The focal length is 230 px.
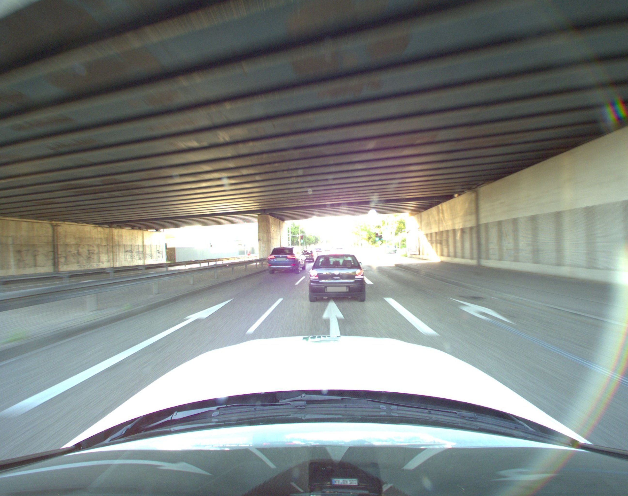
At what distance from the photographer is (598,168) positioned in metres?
7.30

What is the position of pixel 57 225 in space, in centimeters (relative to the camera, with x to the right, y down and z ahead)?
(-2419, -192, 2180)

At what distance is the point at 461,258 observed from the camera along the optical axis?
1575cm

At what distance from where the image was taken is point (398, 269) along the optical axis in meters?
16.1

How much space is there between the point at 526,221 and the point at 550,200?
1.39 m

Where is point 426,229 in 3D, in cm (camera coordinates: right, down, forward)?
(1011, -159, 2191)

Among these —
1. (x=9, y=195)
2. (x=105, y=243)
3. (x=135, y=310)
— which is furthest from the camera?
(x=105, y=243)

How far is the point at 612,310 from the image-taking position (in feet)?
15.4

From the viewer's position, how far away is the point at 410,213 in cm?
2772

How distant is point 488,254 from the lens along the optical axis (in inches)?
506

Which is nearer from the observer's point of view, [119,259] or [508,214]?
[508,214]

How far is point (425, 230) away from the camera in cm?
2240

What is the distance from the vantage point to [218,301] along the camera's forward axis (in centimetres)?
708

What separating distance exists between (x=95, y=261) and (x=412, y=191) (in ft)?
107

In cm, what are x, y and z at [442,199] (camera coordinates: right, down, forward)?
(1022, -385, 1944)

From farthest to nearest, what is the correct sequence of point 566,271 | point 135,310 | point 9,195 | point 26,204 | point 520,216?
point 26,204 > point 9,195 > point 520,216 > point 566,271 > point 135,310

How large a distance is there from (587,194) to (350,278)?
843 centimetres

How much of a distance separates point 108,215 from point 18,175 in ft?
42.6

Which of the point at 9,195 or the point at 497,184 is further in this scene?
the point at 9,195

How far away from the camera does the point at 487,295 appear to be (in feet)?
23.5

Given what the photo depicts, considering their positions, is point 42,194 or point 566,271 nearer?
point 566,271

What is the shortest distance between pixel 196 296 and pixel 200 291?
0.75 meters

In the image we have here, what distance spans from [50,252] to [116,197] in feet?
44.7
